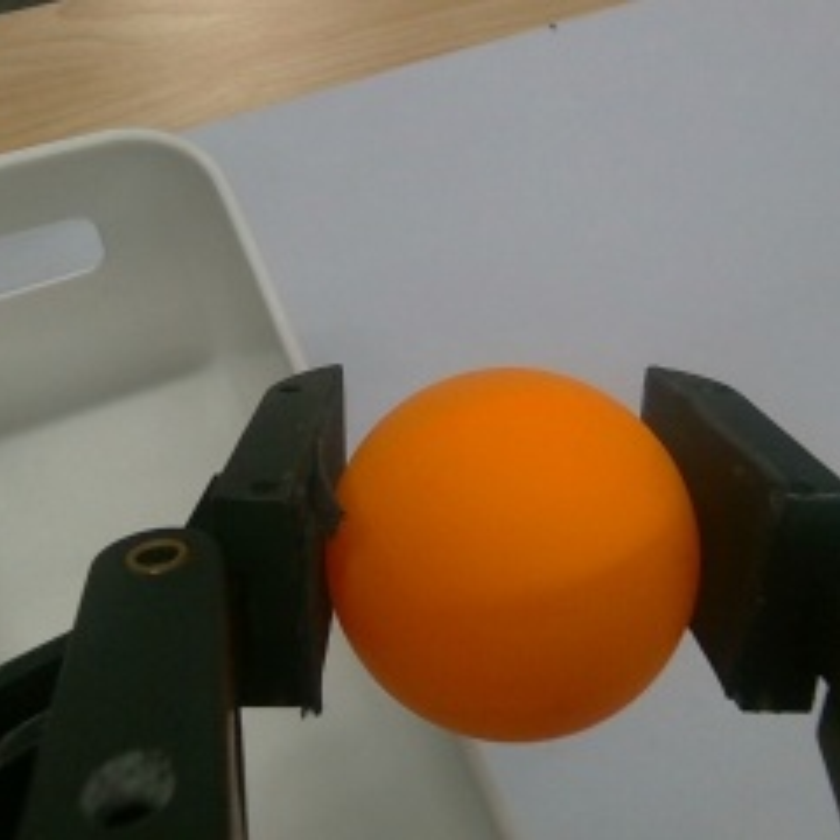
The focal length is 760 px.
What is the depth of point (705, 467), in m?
0.090
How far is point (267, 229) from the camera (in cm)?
28.2
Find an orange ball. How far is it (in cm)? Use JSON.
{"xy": [516, 544], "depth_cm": 8.0}
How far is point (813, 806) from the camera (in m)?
0.231
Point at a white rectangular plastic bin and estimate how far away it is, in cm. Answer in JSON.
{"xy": [1, 330], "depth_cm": 19.8}
